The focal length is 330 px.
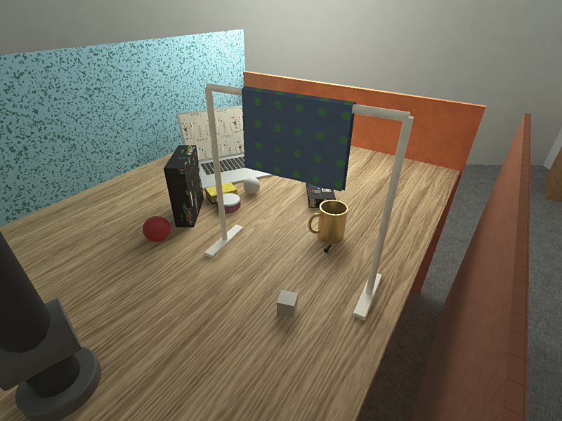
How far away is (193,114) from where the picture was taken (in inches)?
56.08

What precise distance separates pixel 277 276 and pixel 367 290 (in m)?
0.236

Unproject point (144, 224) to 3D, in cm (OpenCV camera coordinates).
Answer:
(-40.3, 4.3, 96.1)

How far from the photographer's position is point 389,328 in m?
0.743

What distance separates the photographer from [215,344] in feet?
2.313

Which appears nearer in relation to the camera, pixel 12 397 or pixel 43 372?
pixel 43 372

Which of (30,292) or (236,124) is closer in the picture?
(30,292)

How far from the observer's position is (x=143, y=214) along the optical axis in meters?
1.117

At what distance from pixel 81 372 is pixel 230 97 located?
1490 mm

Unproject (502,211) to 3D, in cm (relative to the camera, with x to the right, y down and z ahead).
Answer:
(59.1, 0.3, 86.9)

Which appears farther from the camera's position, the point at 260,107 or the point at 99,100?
the point at 99,100

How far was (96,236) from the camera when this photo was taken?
1.015m

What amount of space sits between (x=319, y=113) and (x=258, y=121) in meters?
0.146

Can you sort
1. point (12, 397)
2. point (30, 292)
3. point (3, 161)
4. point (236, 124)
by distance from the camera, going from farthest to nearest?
1. point (236, 124)
2. point (3, 161)
3. point (12, 397)
4. point (30, 292)

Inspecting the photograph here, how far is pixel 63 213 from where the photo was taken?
1.116 m

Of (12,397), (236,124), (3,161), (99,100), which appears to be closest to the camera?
(12,397)

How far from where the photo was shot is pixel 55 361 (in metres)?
0.540

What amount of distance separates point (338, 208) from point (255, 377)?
0.547 m

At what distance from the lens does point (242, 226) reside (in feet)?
3.418

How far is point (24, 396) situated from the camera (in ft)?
1.893

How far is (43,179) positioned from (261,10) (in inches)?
84.77

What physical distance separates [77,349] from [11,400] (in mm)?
196

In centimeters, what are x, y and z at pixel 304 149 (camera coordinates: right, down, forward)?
(5.0, -13.0, 69.1)
